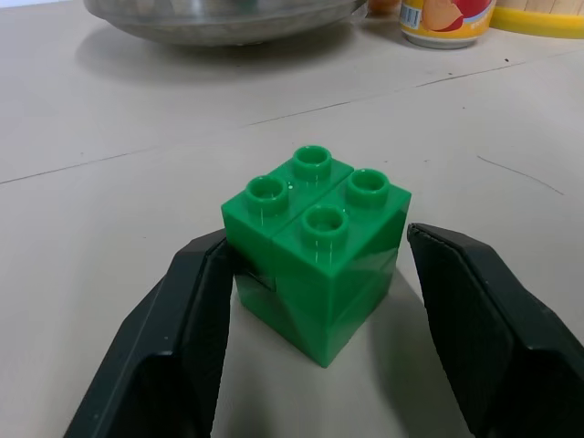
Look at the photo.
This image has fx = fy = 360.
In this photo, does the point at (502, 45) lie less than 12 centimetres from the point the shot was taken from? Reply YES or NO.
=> NO
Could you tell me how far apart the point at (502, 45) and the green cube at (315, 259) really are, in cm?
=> 27.4 centimetres
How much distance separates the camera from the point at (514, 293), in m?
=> 0.063 metres
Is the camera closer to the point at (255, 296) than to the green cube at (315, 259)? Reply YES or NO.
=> NO
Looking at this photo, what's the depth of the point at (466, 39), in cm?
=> 24.5 centimetres
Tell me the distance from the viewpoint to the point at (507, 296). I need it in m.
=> 0.063 metres
